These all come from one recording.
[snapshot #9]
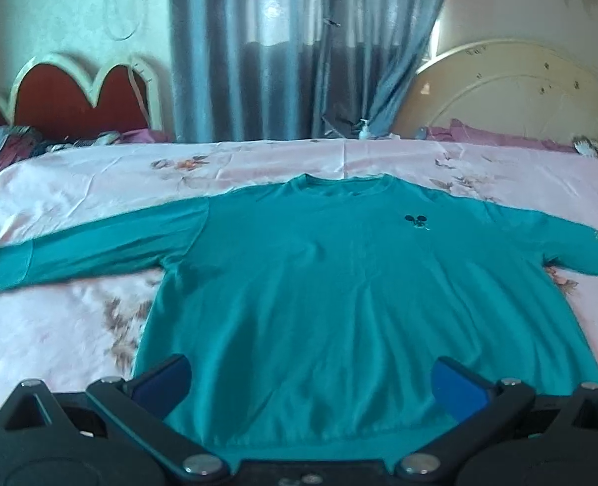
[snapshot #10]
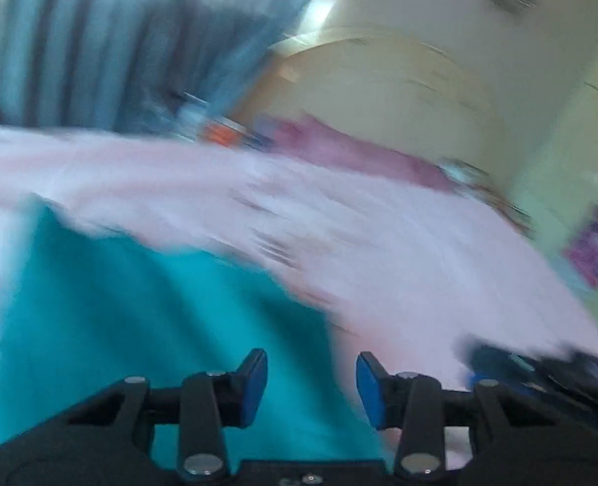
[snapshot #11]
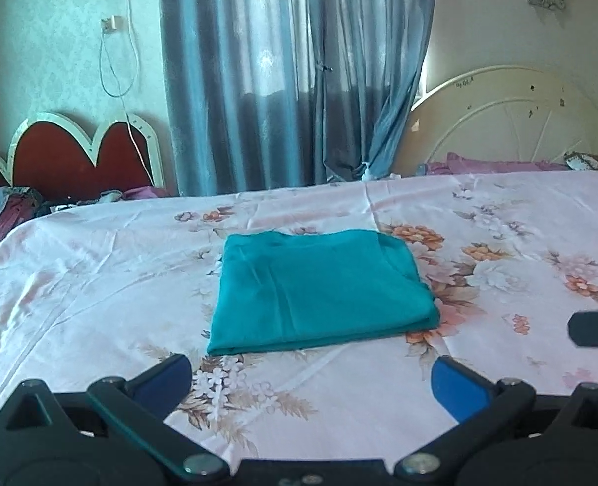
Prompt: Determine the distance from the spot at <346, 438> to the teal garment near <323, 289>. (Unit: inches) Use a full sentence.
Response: Going straight from the spot at <346, 438> to the teal garment near <323, 289> covers 8in.

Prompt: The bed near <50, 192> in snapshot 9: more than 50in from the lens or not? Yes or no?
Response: No

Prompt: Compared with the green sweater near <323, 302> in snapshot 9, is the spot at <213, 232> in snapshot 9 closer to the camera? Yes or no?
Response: No

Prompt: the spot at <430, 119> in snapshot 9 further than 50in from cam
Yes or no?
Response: Yes

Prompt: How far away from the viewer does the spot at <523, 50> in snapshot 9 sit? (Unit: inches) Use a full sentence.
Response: The distance between the lens and the spot at <523, 50> in snapshot 9 is 61in.

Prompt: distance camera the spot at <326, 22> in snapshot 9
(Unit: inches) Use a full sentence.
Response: The estimated depth of the spot at <326, 22> in snapshot 9 from the camera is 59in.

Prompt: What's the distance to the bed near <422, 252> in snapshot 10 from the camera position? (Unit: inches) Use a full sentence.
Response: The distance between the lens and the bed near <422, 252> in snapshot 10 is 20in.

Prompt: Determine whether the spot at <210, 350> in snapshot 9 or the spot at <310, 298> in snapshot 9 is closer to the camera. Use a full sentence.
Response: Looking at the spot at <210, 350> in snapshot 9 and the spot at <310, 298> in snapshot 9, the camera sits closer to the spot at <210, 350> in snapshot 9.

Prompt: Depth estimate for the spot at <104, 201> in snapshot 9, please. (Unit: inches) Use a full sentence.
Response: The spot at <104, 201> in snapshot 9 sits 24in from the camera.

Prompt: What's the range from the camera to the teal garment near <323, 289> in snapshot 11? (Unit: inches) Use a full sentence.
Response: The estimated depth of the teal garment near <323, 289> in snapshot 11 from the camera is 17in.

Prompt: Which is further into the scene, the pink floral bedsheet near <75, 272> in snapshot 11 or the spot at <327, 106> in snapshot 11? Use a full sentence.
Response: When the pink floral bedsheet near <75, 272> in snapshot 11 and the spot at <327, 106> in snapshot 11 are compared by camera distance, the farther is the spot at <327, 106> in snapshot 11.

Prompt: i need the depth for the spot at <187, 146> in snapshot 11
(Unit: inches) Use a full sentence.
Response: As far as I can tell, the spot at <187, 146> in snapshot 11 is 69in from the camera.

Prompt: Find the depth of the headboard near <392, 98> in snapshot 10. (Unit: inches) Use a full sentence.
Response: From where the picture was taken, the headboard near <392, 98> in snapshot 10 is about 64in away.

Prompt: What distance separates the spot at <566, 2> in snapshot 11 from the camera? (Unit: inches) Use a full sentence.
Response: The distance from the camera to the spot at <566, 2> in snapshot 11 comes out to 57in.

